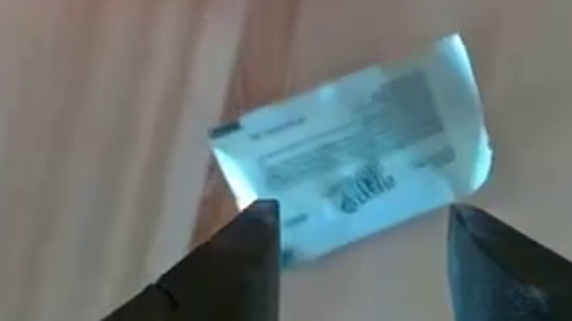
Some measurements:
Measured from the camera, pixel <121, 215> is 14.4 centimetres away.
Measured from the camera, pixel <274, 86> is 14.8 centimetres away.
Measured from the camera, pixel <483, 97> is 15.5 centimetres away.
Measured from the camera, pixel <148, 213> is 14.5 centimetres away.
